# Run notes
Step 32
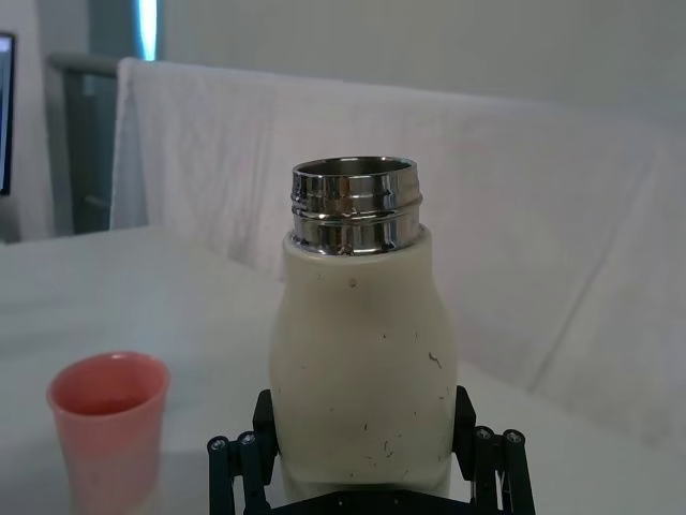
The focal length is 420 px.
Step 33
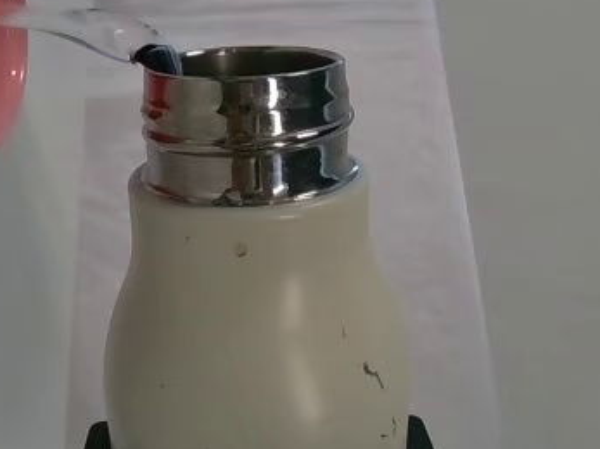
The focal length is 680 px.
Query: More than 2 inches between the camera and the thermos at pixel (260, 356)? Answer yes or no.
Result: yes
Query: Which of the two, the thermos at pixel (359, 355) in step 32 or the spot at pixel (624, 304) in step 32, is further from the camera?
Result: the spot at pixel (624, 304) in step 32
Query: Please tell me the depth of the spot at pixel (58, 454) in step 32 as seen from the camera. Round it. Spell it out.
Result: twelve inches
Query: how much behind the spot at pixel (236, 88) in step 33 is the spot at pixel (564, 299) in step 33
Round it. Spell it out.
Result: twenty-seven inches
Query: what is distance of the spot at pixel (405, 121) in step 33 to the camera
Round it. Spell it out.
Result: twenty-three inches
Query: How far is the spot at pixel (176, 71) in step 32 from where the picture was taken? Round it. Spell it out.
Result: thirty-two inches
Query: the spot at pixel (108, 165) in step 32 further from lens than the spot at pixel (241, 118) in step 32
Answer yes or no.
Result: yes
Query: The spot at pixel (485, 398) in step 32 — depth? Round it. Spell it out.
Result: eighteen inches
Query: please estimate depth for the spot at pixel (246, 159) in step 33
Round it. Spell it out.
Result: five inches
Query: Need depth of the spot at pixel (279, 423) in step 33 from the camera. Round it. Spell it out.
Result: five inches
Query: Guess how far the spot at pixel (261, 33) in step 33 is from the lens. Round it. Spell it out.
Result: twenty-four inches
